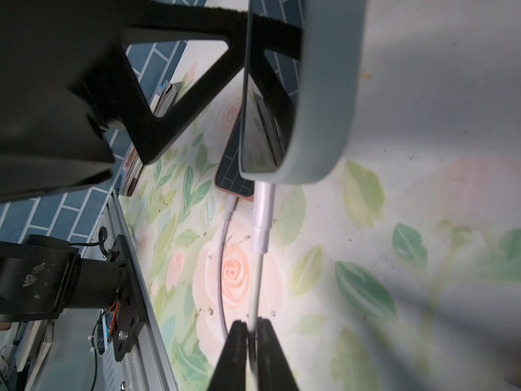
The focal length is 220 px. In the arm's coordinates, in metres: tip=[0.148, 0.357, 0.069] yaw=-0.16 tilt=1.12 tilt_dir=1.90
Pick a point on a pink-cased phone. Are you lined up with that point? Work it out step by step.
Pink-cased phone: at (231, 169)
Going straight down, the gripper lands at: (314, 326)
Offset right in the image ≈ -0.063 m
Offset up in the image ≈ 0.128 m
Image right, in the arm's axes = (cos(yaw), sin(yaw)) = (cos(-0.16), sin(-0.16)) = (0.987, -0.159)
Image up, in the arm's axes = (-sin(yaw), cos(yaw)) = (0.159, 0.987)
Move = offset right × image right + offset up × image up = -0.063 × (0.987, -0.159) + 0.128 × (0.159, 0.987) = (-0.042, 0.136) m
New position = tip + move = (0.148, 0.357) + (-0.042, 0.136) = (0.106, 0.493) m
Length of the move = √((-0.042)² + 0.136²) = 0.142 m
Lined up (within 0.02 m)? 0.142 ≥ 0.02, so no
